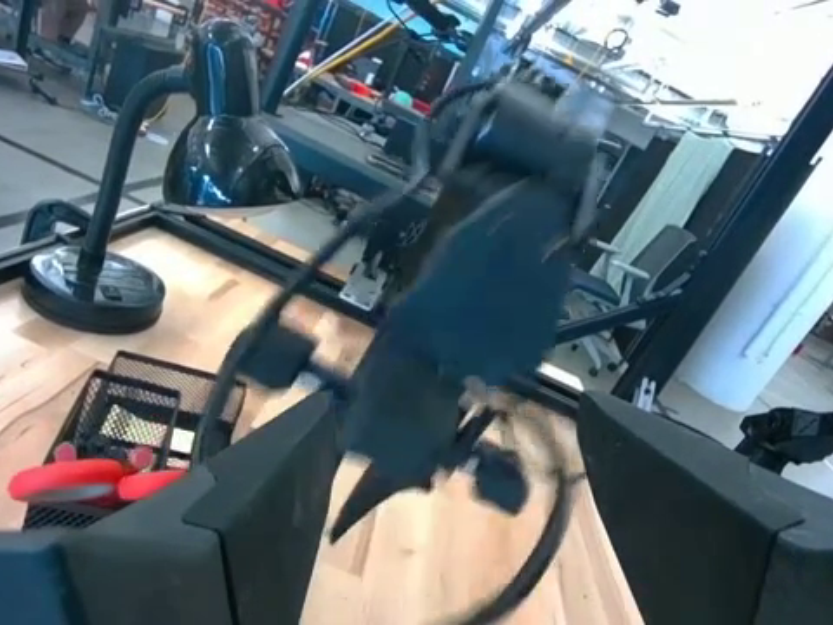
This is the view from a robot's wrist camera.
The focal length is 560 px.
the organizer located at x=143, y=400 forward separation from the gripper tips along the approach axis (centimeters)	25.7
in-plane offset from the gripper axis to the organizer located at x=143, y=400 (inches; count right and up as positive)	[-7.8, -5.3]
